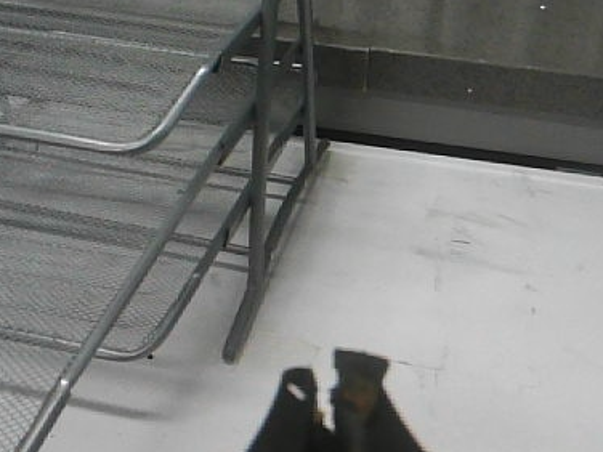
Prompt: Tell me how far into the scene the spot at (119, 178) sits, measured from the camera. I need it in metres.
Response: approx. 0.648 metres

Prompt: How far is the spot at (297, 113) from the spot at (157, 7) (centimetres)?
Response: approx. 12.9 centimetres

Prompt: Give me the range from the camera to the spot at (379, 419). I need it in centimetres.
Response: approx. 9.4 centimetres

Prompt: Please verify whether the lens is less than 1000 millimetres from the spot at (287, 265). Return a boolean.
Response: true

